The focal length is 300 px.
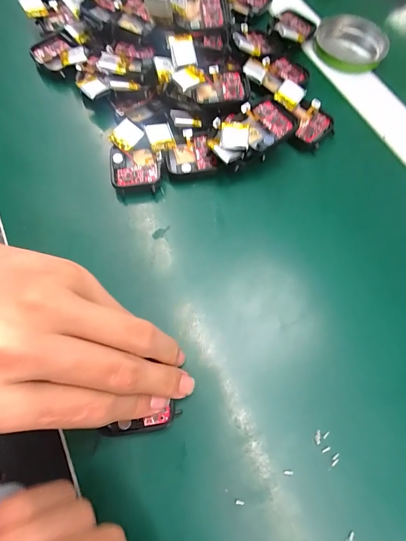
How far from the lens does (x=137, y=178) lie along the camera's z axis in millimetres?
223

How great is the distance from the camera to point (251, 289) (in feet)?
2.045

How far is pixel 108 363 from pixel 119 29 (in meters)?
0.262

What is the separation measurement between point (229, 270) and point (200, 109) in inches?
16.16

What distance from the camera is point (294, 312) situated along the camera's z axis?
62.1cm

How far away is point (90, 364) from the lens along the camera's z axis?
4.78 inches

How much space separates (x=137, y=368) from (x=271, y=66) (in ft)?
0.887

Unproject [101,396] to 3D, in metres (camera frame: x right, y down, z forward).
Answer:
(-0.043, 0.054, 0.128)

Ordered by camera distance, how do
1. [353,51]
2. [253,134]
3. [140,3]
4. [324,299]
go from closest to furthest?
[253,134]
[140,3]
[353,51]
[324,299]

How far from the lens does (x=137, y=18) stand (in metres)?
0.252

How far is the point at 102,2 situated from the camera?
0.842 ft

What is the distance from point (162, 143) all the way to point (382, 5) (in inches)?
62.16

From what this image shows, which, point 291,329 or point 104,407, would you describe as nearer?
point 104,407

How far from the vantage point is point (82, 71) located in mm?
257

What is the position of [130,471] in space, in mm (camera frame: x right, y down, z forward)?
(-41, 112, 168)

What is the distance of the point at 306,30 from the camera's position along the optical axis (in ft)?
0.935

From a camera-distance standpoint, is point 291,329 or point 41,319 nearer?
point 41,319

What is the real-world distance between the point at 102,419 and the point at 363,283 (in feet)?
1.861

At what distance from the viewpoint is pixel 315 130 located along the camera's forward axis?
0.793 feet

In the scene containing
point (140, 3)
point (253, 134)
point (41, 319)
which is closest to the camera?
point (41, 319)

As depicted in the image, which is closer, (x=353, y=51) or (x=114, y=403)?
(x=114, y=403)

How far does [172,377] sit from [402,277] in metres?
0.546

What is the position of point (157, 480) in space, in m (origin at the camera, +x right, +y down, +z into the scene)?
(-0.025, 0.116, 0.167)
